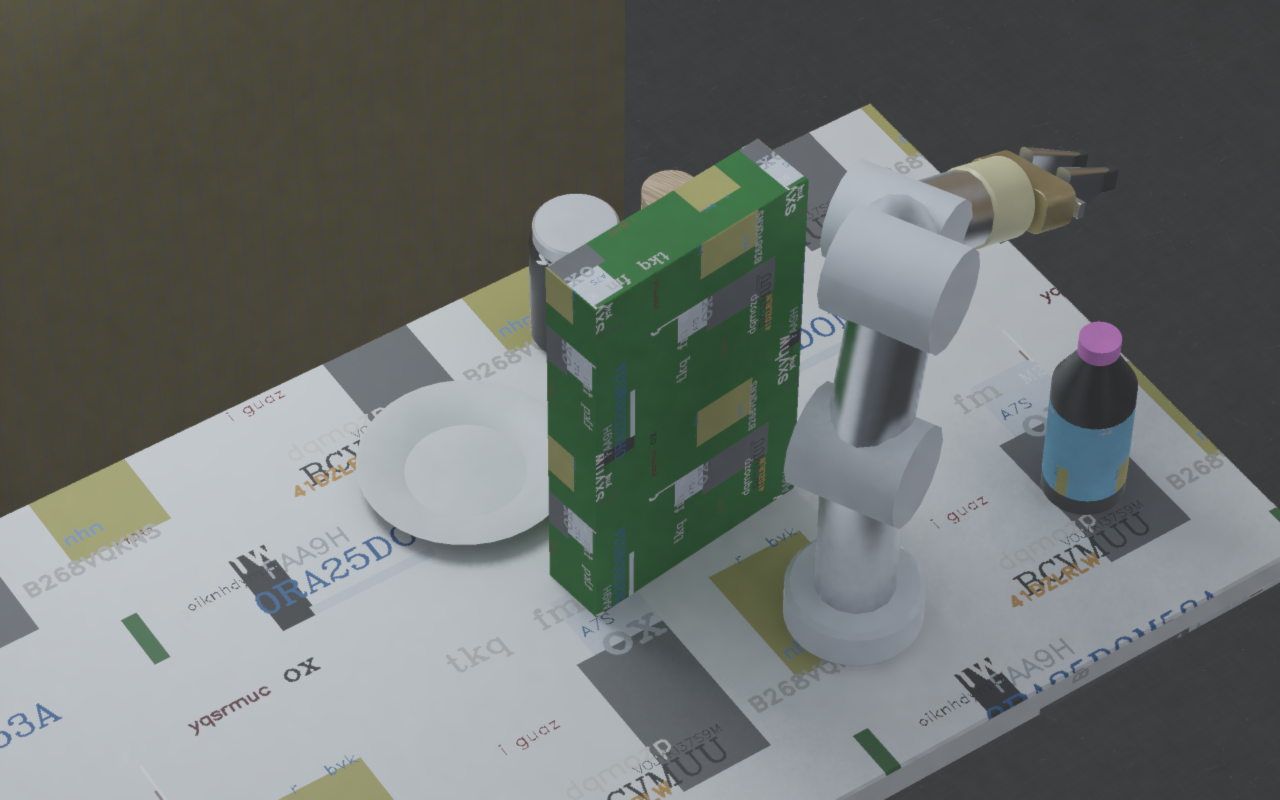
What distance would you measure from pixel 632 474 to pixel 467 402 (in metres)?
0.24

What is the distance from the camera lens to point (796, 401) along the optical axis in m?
3.18

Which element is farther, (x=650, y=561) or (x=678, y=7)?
(x=678, y=7)

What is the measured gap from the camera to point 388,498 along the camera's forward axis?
10.575 feet

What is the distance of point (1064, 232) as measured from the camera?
178.68 inches

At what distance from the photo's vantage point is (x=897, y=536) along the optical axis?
10.136 feet

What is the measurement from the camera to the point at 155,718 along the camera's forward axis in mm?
3104

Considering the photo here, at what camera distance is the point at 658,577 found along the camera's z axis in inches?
125.64

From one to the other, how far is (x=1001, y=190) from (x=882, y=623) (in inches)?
12.88

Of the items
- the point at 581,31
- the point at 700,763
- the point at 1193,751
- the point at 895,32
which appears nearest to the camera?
the point at 700,763

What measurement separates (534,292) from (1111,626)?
48.9 cm

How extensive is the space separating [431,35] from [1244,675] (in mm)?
1012

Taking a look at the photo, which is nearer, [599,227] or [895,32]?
[599,227]

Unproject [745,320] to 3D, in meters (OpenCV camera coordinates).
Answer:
(0.072, -0.054, 3.065)

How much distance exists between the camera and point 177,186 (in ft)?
12.03

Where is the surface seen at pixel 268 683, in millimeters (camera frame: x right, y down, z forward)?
(-257, 196, 3125)

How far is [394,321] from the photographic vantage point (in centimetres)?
394.6

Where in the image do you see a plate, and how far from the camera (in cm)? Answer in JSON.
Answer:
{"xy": [458, 462], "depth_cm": 325.7}
